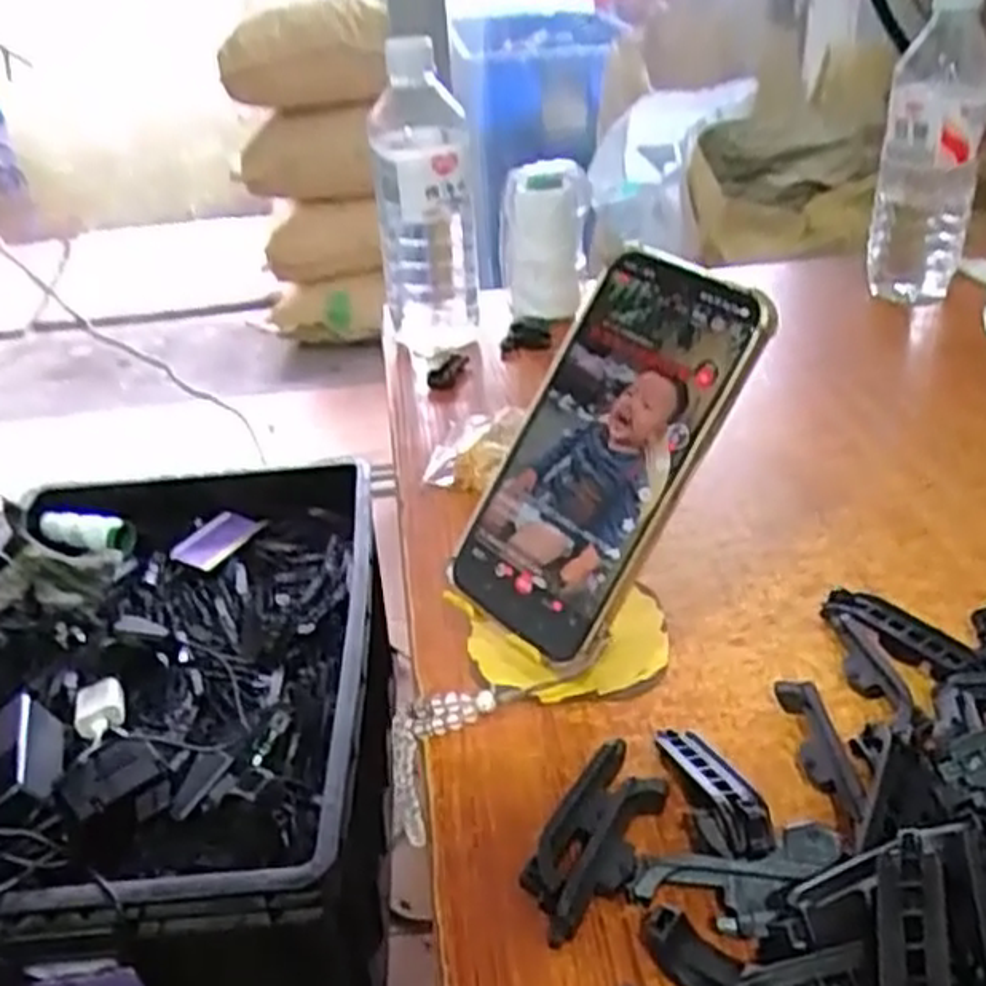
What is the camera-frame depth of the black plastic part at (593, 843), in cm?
35.6
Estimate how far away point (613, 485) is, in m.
0.403
